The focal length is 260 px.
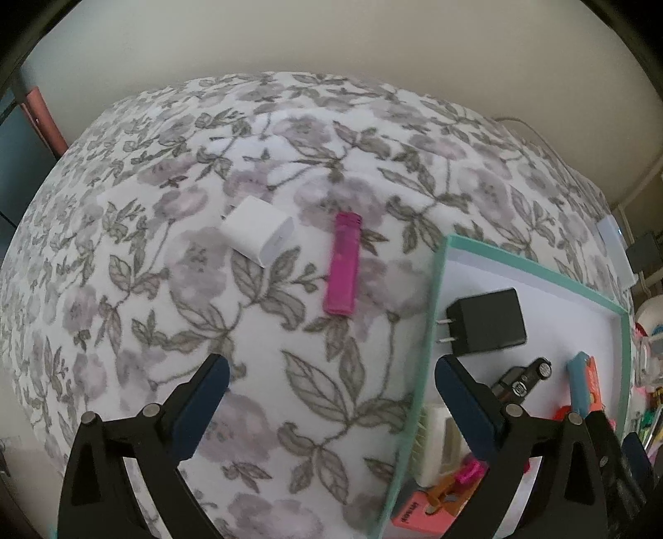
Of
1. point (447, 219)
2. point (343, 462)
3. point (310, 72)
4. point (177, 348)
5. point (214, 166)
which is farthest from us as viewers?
point (310, 72)

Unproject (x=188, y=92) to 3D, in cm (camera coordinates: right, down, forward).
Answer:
(-27.5, -37.3, 32.7)

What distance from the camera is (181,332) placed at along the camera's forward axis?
169 mm

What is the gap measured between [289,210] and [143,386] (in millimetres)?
192

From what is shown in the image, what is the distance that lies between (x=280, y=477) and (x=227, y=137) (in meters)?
0.342

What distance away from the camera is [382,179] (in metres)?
0.209

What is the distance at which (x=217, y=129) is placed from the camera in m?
0.260

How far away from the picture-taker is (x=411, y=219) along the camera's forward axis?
0.668 ft

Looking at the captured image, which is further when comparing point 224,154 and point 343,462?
point 224,154

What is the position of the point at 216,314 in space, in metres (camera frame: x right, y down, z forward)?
(-0.085, 0.022, 0.176)

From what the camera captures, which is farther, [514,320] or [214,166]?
[214,166]

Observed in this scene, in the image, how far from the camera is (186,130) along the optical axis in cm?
26.8

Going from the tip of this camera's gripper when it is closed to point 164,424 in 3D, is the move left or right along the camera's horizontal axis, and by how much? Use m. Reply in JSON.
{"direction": "left", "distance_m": 0.051}

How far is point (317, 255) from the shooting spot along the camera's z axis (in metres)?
0.193

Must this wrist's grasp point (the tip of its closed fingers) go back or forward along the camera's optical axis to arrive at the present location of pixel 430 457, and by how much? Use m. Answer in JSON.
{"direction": "back", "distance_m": 0.019}

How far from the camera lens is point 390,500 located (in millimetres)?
106

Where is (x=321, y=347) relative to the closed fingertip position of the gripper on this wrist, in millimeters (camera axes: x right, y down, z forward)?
(-6, 7, 38)

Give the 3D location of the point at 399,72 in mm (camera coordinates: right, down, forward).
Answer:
(113, -349, 298)

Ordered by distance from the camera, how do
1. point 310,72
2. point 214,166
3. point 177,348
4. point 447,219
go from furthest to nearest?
point 310,72, point 214,166, point 447,219, point 177,348

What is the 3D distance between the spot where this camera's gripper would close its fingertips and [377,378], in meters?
0.052

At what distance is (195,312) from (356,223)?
0.142m

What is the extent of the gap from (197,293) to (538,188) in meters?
0.404

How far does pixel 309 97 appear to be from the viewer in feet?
0.937

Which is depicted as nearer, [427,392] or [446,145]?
[427,392]

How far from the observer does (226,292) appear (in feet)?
0.597

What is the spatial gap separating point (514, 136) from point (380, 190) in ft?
1.008

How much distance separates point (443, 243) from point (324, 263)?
0.090 metres
